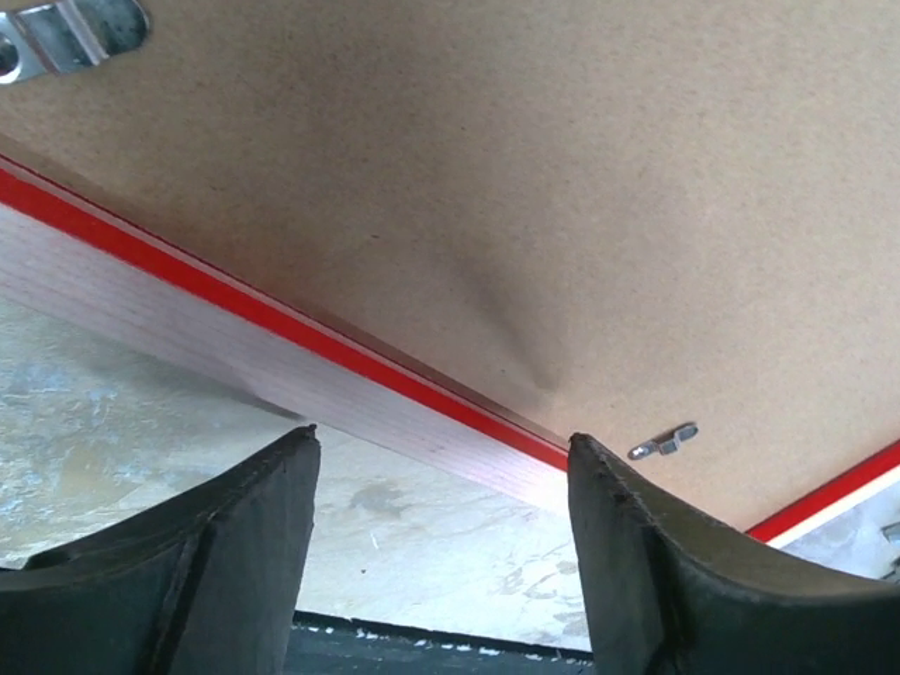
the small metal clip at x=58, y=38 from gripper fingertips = 11 cm
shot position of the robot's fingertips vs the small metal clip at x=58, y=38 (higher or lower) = lower
